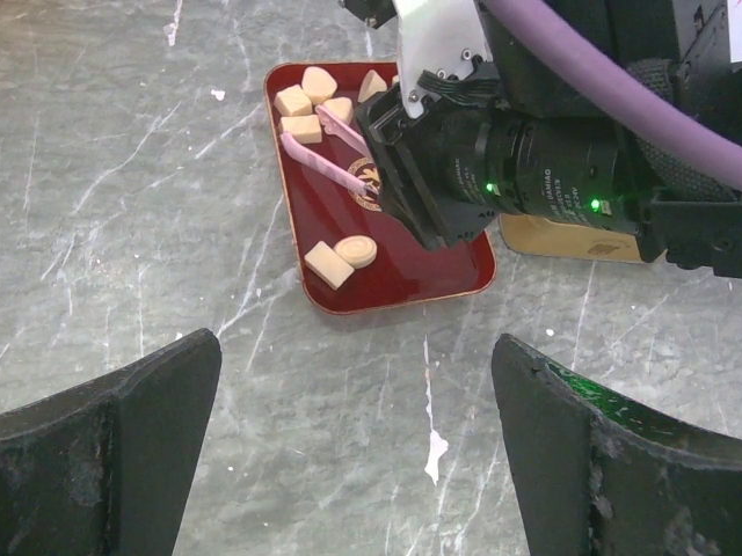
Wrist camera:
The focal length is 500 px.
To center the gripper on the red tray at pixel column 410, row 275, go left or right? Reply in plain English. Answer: Right!
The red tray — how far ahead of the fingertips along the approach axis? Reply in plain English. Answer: Estimated 193 millimeters.
